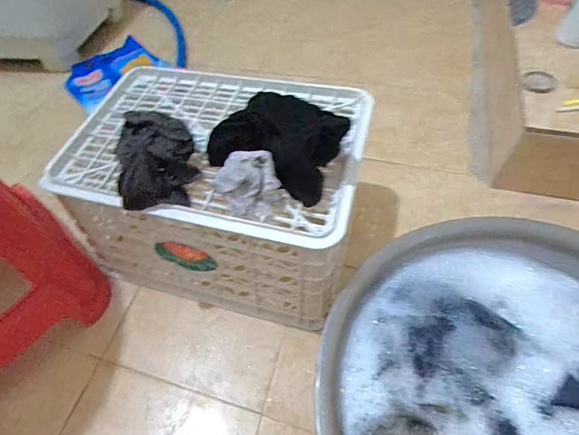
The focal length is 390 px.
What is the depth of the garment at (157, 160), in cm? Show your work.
Edges: (141, 110), (141, 210)
Real size: about 14.5 cm
Size in the image = 210 - 110 = 100 px
Depth = focal length * real size / size in the image = 390 * 14.5 / 100 = 56.5 cm
